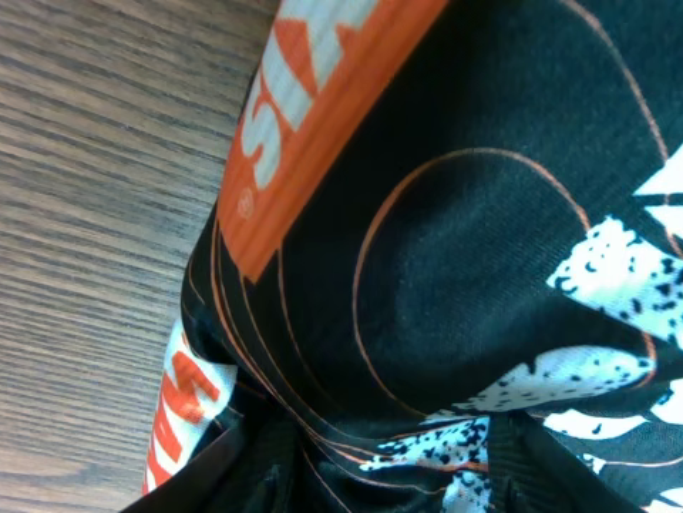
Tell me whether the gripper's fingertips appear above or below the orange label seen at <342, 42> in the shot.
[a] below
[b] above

[a] below

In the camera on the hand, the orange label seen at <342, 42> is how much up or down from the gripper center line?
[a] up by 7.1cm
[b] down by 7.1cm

[a] up by 7.1cm

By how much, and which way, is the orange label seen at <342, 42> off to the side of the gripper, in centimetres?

left by 0.6cm

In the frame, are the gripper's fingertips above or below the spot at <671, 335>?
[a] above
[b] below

[b] below

